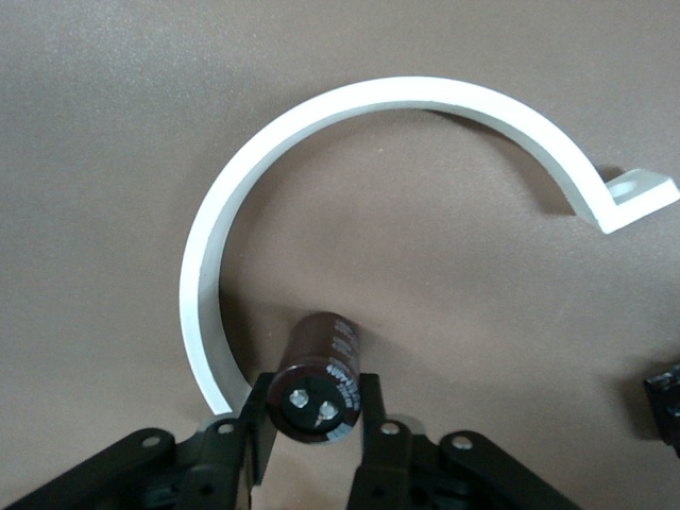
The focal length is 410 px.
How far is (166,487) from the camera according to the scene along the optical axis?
10.5cm

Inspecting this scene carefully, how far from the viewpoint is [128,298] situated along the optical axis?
0.172 m

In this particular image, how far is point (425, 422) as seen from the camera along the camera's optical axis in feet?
0.589

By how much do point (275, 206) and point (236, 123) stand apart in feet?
0.111

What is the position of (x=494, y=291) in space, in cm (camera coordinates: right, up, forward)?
(6.1, -1.3, 16.5)

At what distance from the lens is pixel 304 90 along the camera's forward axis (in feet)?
0.491

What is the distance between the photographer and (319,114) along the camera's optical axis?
0.129 metres

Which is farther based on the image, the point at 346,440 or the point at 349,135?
the point at 346,440

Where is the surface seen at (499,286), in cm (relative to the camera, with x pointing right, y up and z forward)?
(6.2, -1.1, 16.4)

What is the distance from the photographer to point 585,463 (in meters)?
0.182

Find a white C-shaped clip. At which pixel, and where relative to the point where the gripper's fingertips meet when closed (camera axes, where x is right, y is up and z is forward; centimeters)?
[224,227], offset (-3.2, 7.4, -1.6)

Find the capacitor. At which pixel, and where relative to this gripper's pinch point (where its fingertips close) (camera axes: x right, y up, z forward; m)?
(320, 375), offset (0.003, 0.026, -0.036)

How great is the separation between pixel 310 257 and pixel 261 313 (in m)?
0.032

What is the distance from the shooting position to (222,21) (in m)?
0.146

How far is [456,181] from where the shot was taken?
0.508ft

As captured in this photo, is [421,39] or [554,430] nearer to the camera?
[421,39]

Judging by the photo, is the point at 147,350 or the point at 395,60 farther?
the point at 147,350

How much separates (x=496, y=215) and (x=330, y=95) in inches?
3.04

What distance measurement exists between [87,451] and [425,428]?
15.7cm
